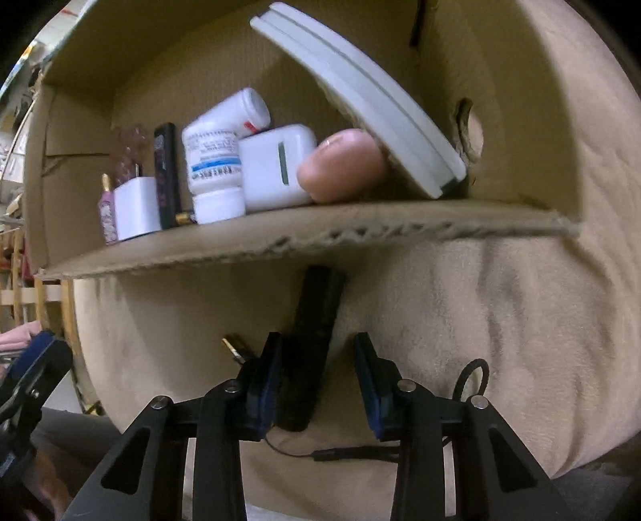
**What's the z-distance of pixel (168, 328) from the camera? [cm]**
14.8

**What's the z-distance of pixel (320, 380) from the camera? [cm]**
11.7

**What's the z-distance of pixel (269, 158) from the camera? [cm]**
10.7

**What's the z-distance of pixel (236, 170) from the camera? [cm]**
9.9

